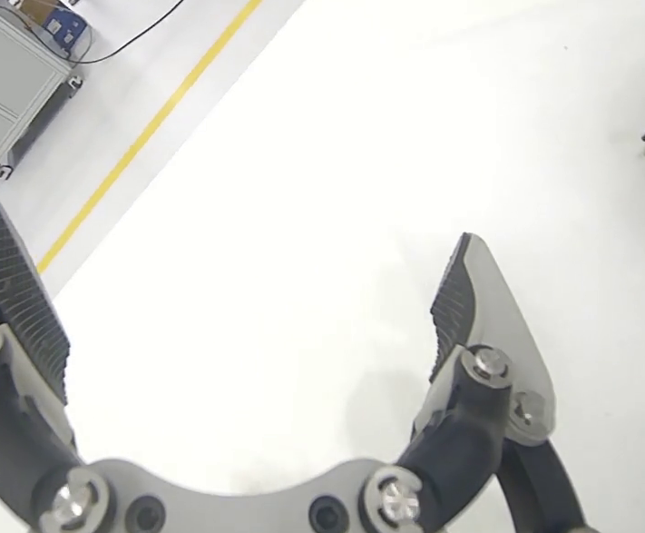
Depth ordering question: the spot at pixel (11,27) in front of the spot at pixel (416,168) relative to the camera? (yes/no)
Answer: no
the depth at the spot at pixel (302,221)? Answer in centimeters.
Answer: 32.5 cm
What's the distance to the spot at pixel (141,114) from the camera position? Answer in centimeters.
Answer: 190.8 cm
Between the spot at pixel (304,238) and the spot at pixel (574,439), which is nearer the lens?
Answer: the spot at pixel (574,439)
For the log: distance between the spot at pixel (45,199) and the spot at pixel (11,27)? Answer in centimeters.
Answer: 110.1 cm
